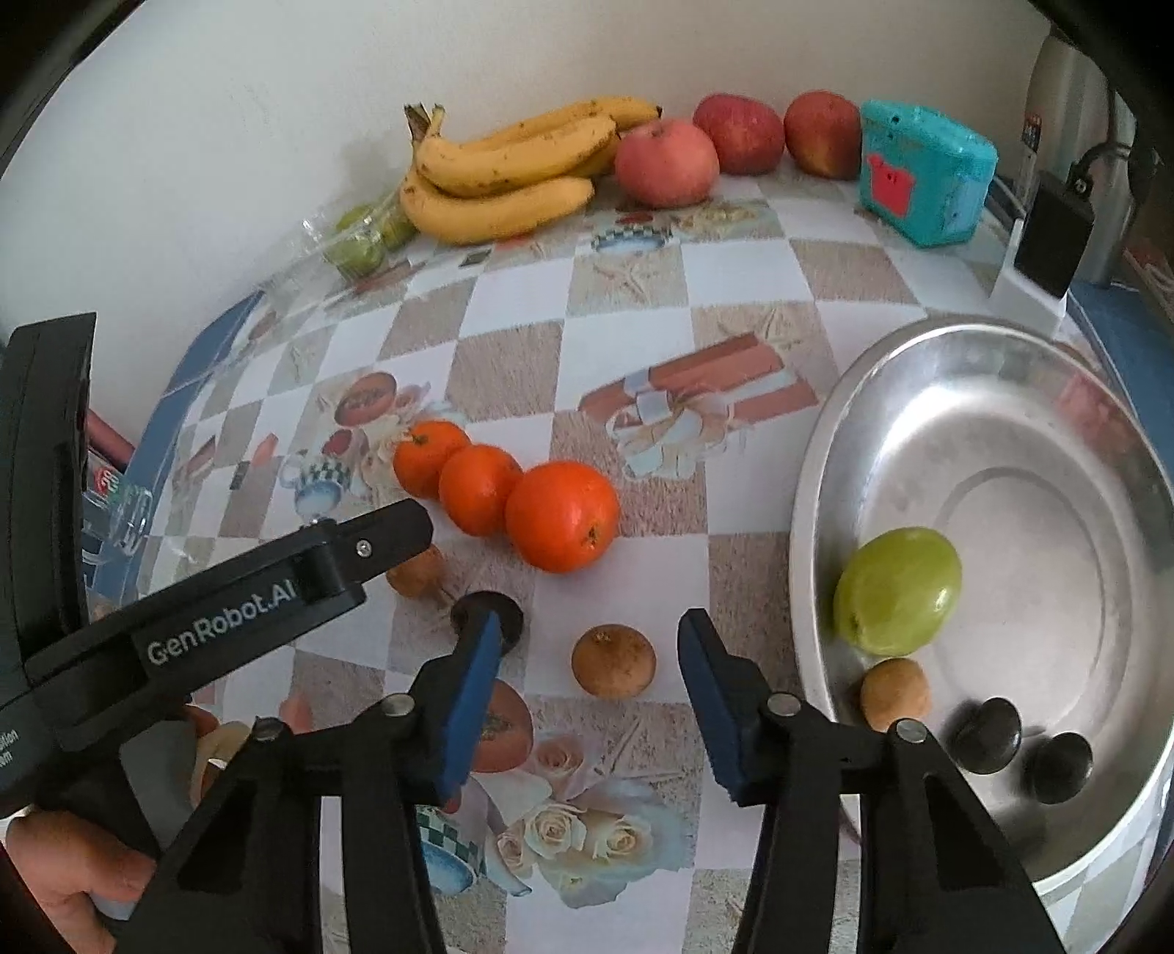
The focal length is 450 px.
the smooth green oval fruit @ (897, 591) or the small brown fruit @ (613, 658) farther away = the small brown fruit
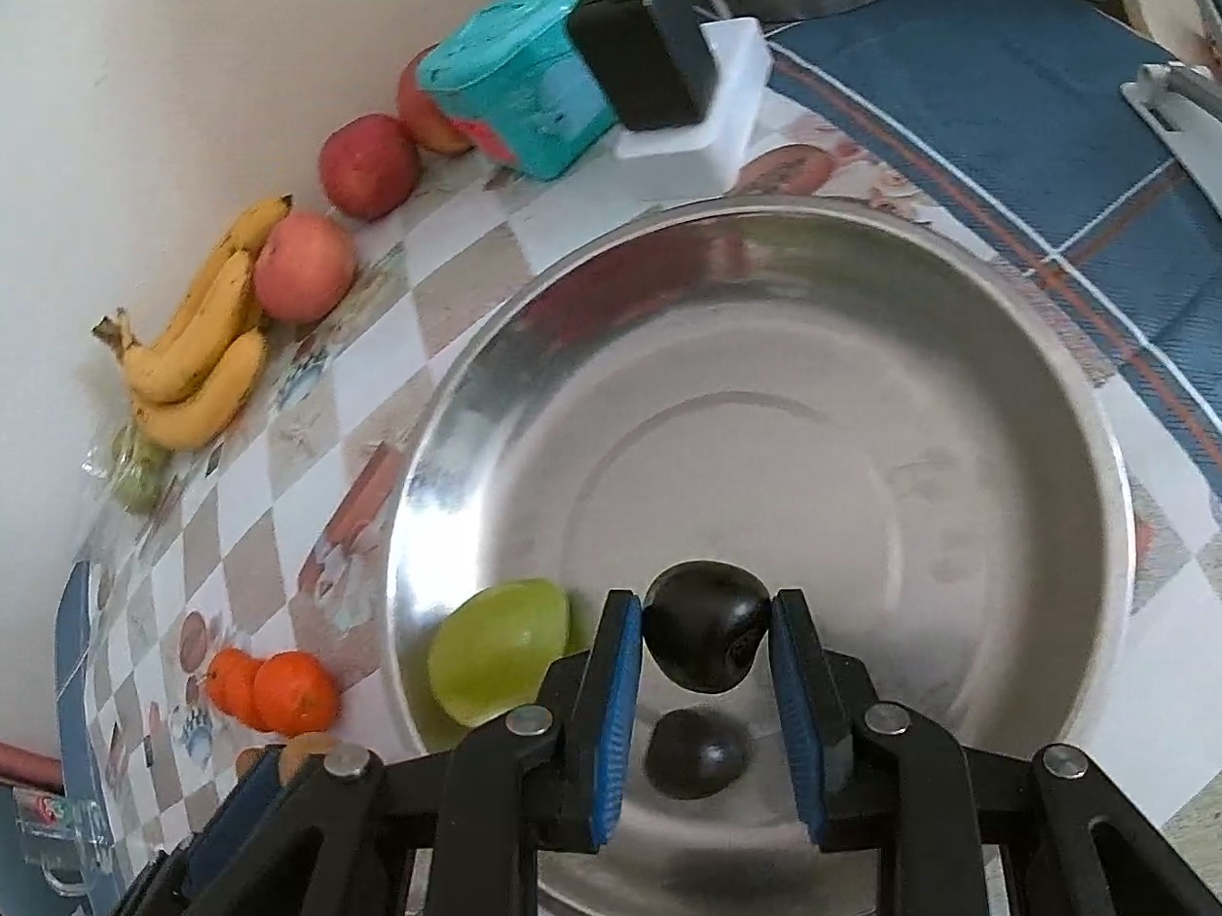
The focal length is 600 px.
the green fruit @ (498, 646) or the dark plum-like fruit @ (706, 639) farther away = the green fruit
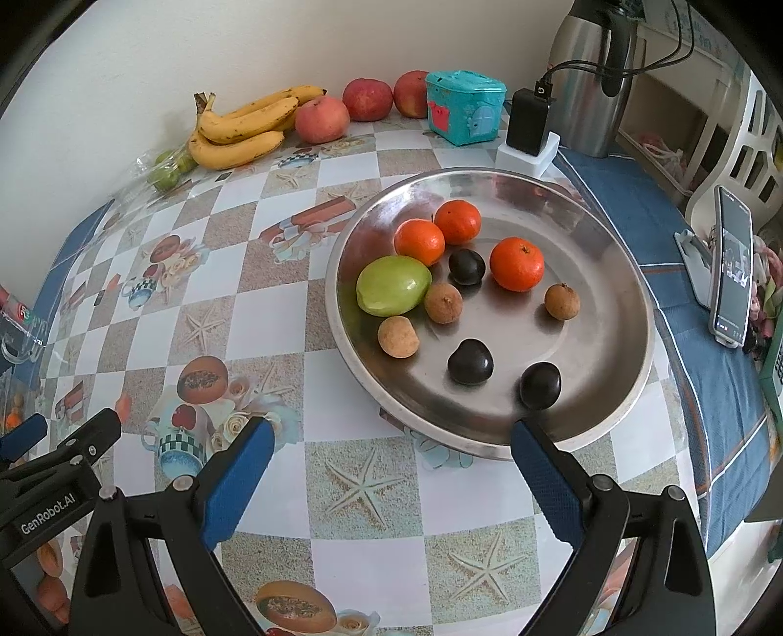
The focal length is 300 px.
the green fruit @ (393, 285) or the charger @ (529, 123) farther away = the charger
